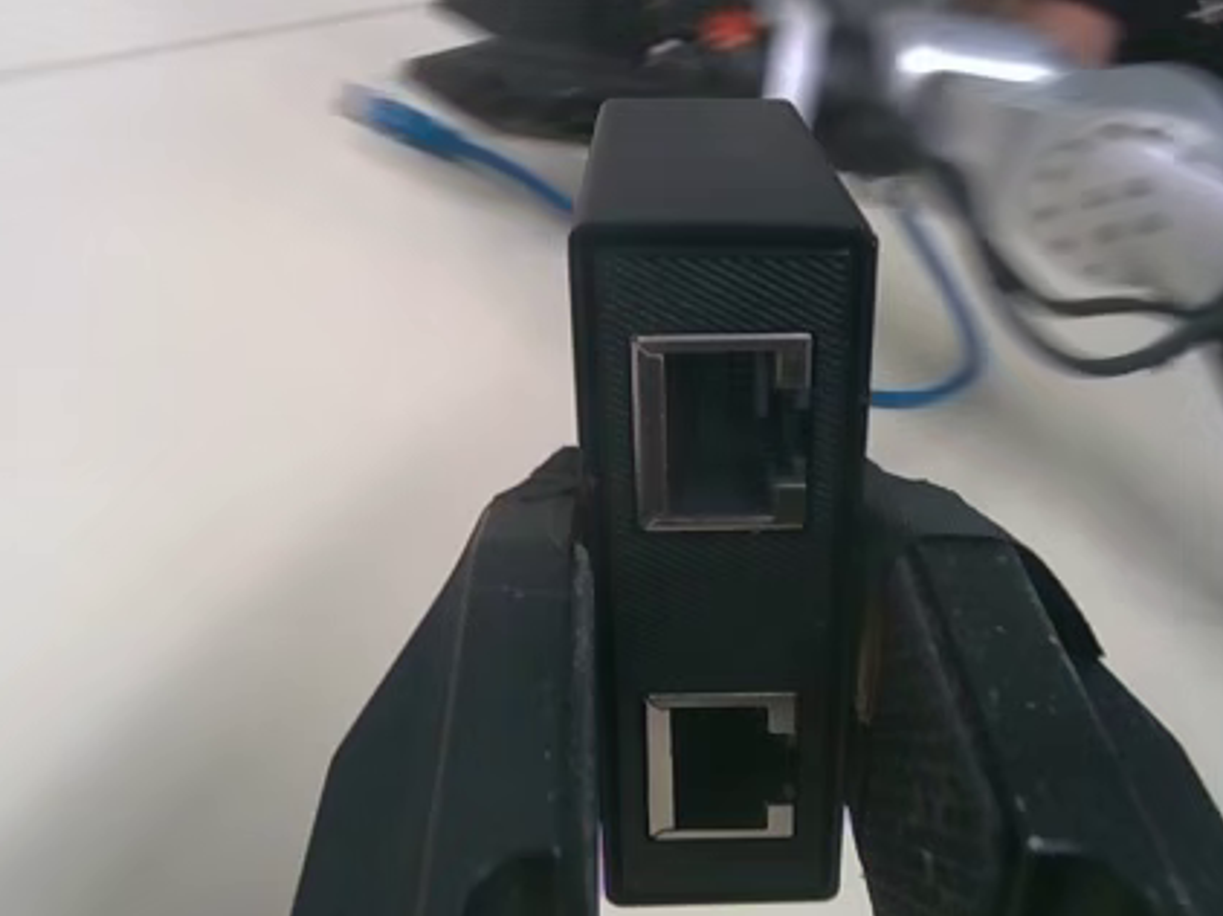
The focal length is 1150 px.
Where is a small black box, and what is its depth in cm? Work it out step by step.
Pixel: (723, 250)
Endpoints: (589, 502), (859, 502)
Size in pixels = 859 − 589 = 270 px
Real size ≈ 1.9 cm
Depth = focal length × real size ÷ size in pixels = 1150 × 1.9 ÷ 270 = 8.1 cm
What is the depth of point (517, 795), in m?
0.061
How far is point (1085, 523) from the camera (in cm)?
40.6
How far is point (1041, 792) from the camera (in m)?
0.060
